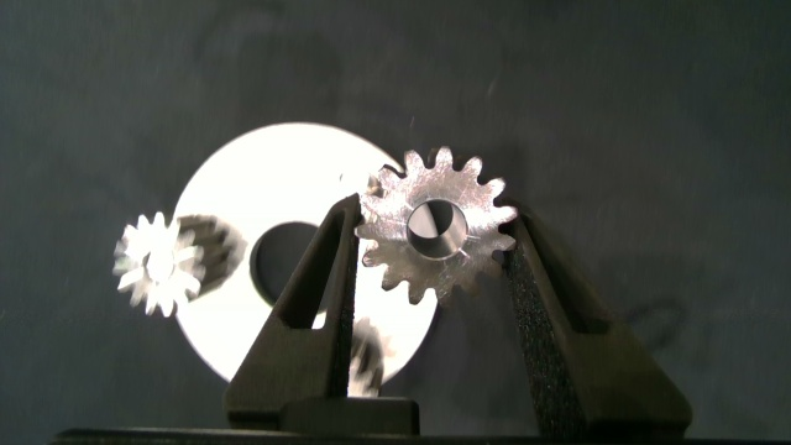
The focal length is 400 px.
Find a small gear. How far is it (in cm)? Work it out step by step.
Location: (435, 257)
Edge pixels: (360, 225), (498, 225)
Apparent size = 498 - 360 = 138 px
True size: about 3.5 cm
Distance from the camera = focal length * true size / apparent size = 400 * 3.5 / 138 = 10.1 cm
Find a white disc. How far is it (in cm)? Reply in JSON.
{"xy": [273, 179], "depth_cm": 19.4}
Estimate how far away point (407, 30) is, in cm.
18.8
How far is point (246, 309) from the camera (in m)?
0.20
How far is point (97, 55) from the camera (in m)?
0.20
